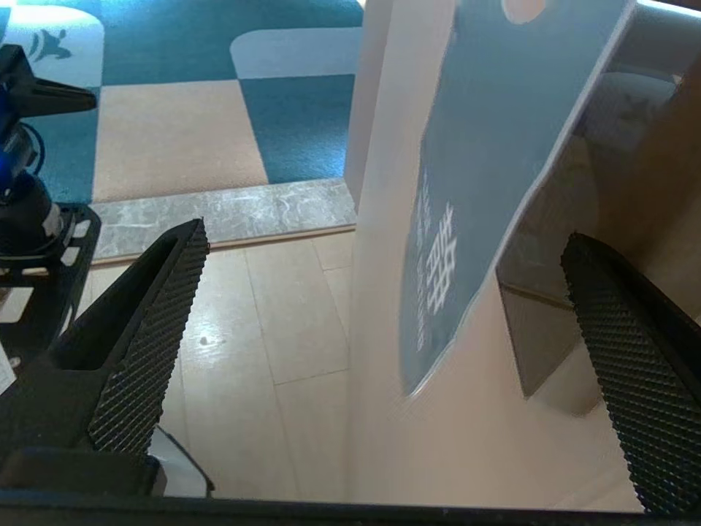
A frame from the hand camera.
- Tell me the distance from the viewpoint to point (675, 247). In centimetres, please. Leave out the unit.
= 12.4
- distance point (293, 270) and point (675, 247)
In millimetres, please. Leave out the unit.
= 1215
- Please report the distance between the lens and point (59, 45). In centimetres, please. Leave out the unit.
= 202.6
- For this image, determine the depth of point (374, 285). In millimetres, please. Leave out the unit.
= 912
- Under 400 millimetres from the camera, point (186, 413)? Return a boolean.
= false
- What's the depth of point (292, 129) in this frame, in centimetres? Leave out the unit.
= 177.5
